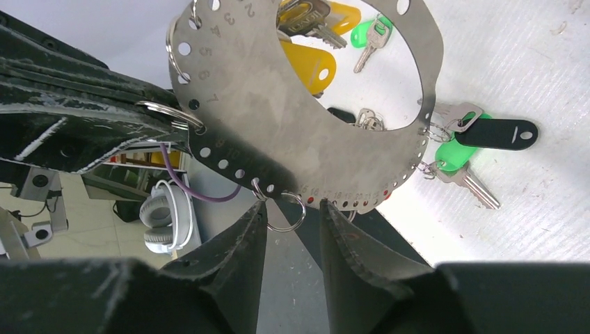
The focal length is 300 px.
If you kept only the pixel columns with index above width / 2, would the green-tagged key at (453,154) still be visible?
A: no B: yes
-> B
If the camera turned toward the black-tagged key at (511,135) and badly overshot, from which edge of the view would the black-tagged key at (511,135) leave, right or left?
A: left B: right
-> A
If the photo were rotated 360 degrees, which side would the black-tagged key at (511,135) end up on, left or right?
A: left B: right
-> B
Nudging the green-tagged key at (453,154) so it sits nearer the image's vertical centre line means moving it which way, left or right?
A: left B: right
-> A
